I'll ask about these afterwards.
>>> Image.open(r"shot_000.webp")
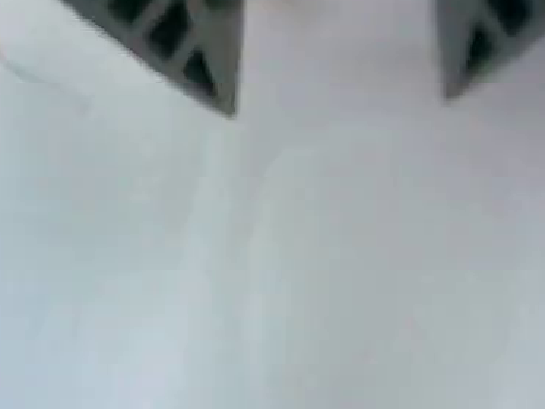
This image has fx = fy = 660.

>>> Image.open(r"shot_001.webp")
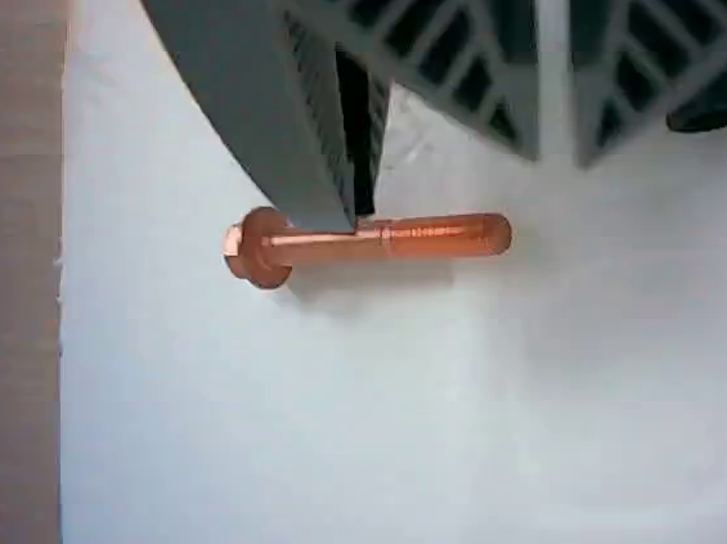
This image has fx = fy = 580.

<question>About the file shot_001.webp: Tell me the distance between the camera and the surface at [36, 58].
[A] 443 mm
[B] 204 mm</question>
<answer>B</answer>
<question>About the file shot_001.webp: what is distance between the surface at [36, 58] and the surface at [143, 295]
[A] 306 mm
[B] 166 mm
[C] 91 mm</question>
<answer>C</answer>
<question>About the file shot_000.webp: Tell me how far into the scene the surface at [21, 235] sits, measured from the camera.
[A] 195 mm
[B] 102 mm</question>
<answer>A</answer>
